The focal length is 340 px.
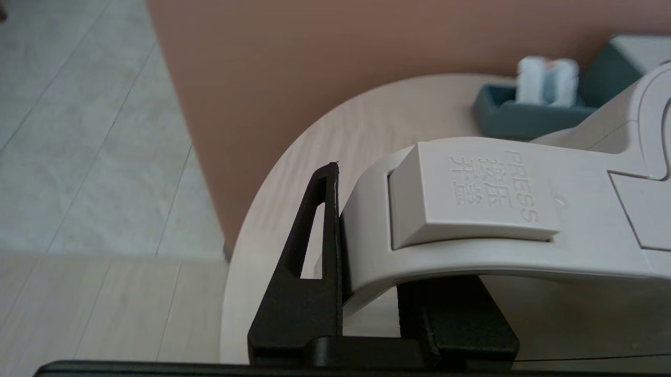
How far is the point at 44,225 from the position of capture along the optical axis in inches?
41.29

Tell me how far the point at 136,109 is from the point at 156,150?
0.782ft

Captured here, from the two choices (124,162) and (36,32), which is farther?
(36,32)

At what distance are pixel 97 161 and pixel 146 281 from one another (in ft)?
1.68

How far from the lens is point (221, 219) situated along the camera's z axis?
2.899 feet

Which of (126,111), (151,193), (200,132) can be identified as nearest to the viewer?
(200,132)

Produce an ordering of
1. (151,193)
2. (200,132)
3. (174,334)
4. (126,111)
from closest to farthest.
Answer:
1. (200,132)
2. (174,334)
3. (151,193)
4. (126,111)

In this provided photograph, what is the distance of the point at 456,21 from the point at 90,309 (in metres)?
1.12

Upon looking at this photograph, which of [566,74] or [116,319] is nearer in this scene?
[566,74]

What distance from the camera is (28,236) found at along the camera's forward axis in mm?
1025

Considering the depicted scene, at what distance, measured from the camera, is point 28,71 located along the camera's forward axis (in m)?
1.38

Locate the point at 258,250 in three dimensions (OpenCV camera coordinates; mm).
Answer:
(-67, 49, 287)

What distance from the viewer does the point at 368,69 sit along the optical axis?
0.49 meters

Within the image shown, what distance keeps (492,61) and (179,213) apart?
1.02 meters

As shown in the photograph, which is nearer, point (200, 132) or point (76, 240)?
point (200, 132)

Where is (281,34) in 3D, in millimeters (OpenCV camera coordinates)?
(-74, -207, 447)

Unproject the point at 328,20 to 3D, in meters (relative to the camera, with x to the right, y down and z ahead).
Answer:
(-0.011, -0.217, 0.428)

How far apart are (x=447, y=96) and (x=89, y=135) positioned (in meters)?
1.34

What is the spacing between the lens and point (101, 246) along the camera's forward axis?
1037mm

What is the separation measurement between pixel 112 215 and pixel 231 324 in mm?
1069

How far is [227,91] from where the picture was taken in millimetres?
530

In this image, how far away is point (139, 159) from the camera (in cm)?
122.6

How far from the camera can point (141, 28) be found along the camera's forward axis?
5.366ft
